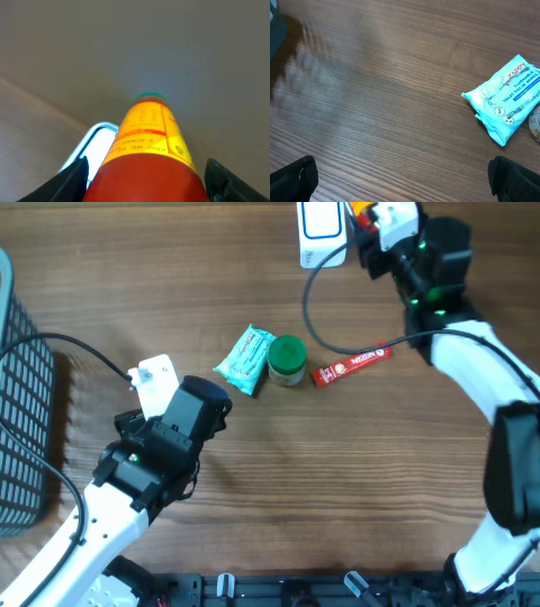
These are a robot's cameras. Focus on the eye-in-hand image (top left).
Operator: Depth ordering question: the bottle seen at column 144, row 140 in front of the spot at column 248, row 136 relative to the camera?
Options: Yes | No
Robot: Yes
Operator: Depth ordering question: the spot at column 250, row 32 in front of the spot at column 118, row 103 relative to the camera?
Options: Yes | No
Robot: Yes
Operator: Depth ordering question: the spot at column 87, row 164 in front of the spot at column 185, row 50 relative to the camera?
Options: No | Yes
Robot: Yes
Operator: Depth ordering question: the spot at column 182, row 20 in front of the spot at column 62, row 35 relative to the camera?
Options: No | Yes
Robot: Yes
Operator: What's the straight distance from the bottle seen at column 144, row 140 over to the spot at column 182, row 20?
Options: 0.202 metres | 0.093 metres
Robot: 0.202 metres
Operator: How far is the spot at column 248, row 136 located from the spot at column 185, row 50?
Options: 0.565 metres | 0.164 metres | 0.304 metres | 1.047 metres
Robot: 0.164 metres
